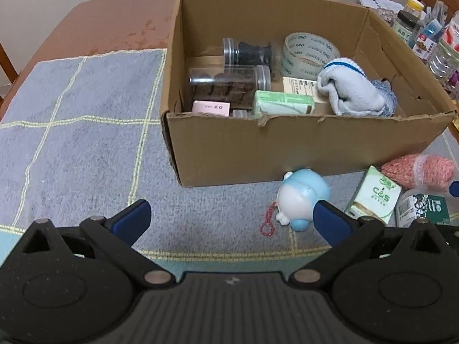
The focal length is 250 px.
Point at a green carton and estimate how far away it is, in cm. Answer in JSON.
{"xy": [283, 102], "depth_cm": 25.4}
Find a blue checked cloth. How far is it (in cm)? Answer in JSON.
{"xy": [72, 131], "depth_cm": 27.1}
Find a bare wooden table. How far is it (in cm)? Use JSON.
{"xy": [106, 19], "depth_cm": 45.3}
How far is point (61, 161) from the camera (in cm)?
24.7
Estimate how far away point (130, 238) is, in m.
0.107
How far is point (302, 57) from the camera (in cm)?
37.6
